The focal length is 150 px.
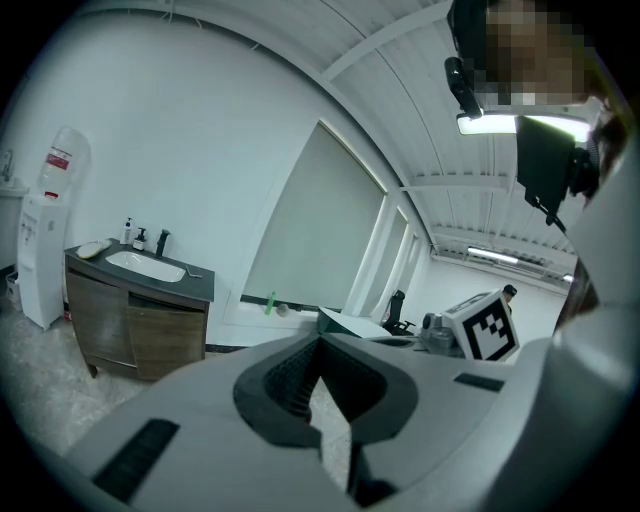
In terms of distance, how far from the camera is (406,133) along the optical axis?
1.397m

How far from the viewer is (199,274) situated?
2.738 ft

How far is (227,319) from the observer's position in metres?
1.146

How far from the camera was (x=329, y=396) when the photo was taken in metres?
1.117

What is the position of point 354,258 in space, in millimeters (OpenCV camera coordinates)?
(535, -11, 2201)

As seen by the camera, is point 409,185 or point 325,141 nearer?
point 325,141

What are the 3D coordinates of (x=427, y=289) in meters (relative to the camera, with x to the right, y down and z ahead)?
(3.359, 0.932, 4.027)

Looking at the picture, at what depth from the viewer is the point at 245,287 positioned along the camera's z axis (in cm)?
135.1

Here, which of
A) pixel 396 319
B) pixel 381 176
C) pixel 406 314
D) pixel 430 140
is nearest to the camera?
pixel 430 140

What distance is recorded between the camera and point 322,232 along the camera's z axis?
172.9 cm

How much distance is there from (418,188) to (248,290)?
9.067 ft

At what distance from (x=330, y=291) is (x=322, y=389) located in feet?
3.916

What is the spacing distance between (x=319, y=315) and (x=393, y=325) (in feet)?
6.499

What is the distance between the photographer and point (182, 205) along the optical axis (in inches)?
31.43

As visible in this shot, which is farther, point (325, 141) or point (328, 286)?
point (328, 286)

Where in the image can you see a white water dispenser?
(40, 254)

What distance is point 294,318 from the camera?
1614 millimetres

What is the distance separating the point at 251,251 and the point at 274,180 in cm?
62.1
